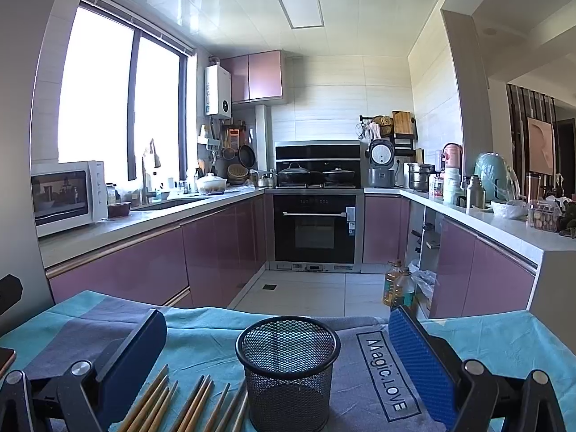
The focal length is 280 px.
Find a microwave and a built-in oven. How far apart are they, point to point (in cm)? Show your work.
Microwave: at (69, 195), depth ≈ 78.2 cm
Built-in oven: at (317, 225), depth ≈ 250.1 cm
Gap across the image ≈ 113.3 cm
Depth gap = 250.1 − 78.2 = 171.9 cm
Total distance = √(gap across the image² + depth gap²) = √(113.3² + 171.9²) = 205.9 cm
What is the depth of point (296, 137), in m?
2.866
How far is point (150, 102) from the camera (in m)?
1.864
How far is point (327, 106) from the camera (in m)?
2.717
